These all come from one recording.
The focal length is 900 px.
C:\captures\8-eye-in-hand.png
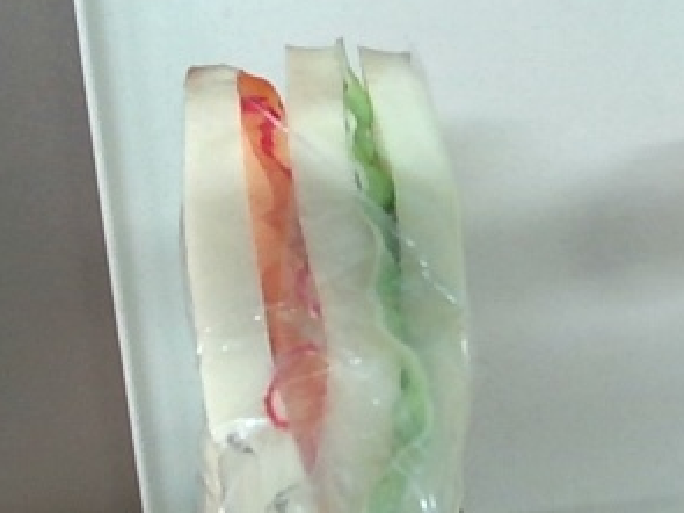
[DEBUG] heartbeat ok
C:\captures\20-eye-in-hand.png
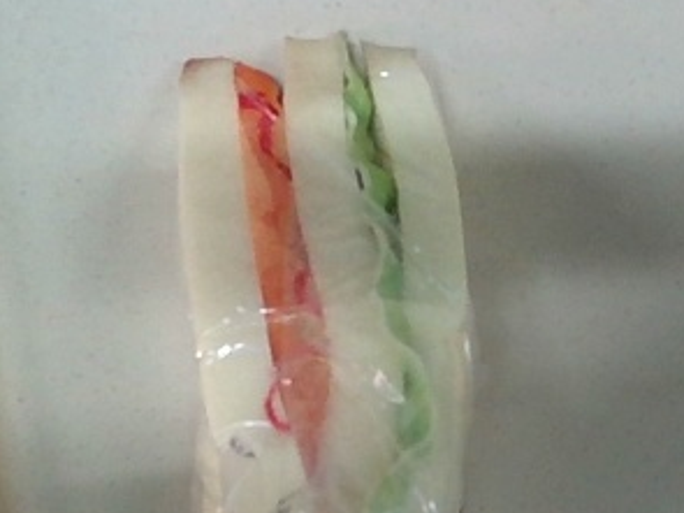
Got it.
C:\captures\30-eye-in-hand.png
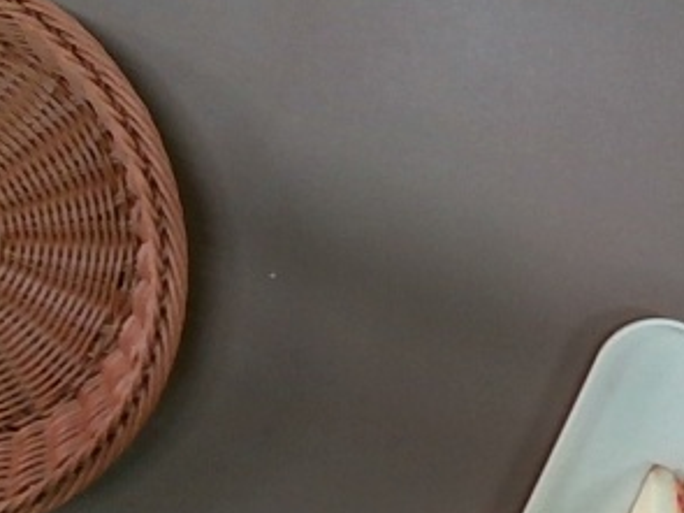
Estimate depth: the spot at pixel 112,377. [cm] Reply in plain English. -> Estimated at 47.7 centimeters.
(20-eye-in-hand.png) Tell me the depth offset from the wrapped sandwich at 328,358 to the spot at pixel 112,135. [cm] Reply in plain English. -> Close to 5.7 centimeters.
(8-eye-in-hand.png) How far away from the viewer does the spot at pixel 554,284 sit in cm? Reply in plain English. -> It's 33.2 centimeters away.
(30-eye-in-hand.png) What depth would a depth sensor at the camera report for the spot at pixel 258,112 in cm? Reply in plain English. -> It's roughly 47.2 centimeters from the lens.
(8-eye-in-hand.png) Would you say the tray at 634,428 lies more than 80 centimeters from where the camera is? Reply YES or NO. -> NO.
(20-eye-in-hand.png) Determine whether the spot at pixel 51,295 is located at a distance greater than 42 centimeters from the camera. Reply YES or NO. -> NO.
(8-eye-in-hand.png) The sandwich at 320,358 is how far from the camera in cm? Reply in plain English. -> I'd estimate 13.6 centimeters.
